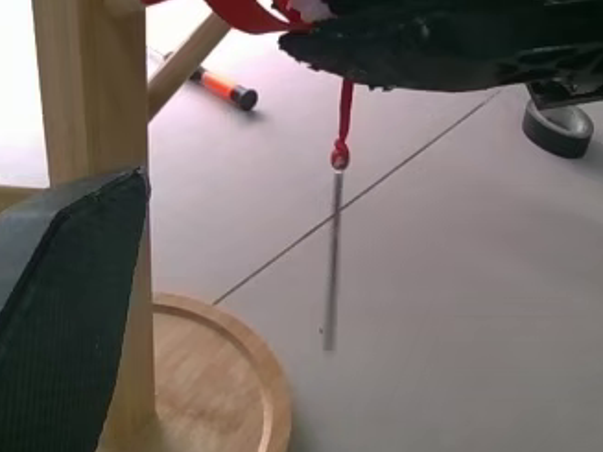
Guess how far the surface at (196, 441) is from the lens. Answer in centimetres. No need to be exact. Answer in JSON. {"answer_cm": 26}
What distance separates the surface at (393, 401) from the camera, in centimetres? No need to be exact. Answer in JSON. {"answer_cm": 30}
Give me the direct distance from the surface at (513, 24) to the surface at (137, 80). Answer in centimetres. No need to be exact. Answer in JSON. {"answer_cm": 10}
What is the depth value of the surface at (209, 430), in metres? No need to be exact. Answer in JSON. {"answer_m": 0.26}
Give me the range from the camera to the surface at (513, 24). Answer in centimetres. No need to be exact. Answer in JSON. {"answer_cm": 16}
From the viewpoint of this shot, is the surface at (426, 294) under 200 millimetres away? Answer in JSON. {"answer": false}
